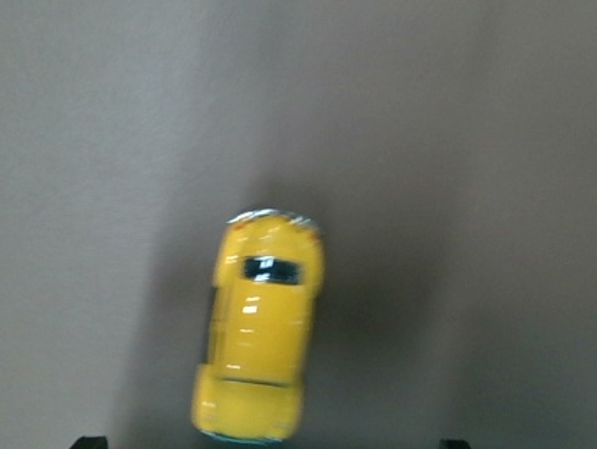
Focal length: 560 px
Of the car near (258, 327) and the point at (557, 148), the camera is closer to the car near (258, 327).
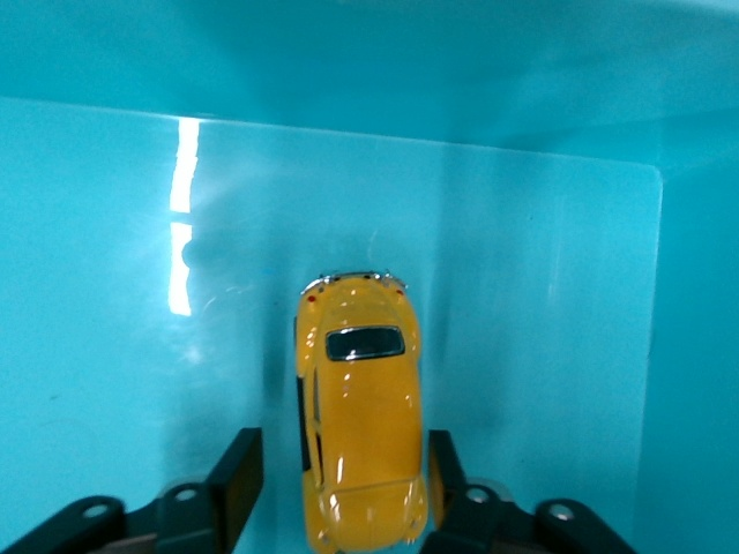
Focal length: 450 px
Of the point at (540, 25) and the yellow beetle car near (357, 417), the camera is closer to the point at (540, 25).
